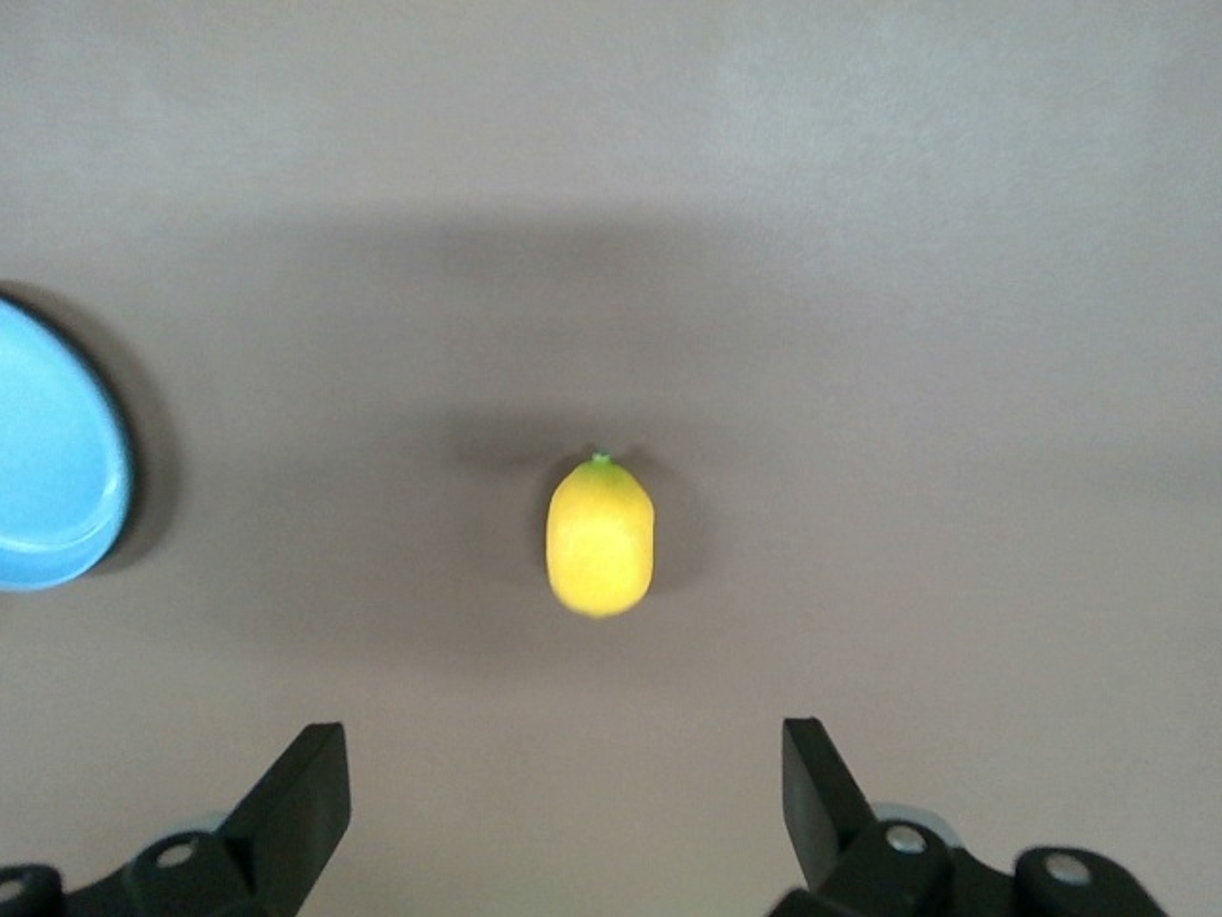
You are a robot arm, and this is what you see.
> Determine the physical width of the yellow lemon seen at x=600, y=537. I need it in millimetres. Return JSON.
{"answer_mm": 60}
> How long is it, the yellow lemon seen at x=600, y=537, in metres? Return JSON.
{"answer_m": 0.092}
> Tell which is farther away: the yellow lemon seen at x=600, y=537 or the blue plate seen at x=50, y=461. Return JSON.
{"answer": "blue plate"}
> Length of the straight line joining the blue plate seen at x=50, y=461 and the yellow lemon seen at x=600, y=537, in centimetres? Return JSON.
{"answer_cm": 36.8}
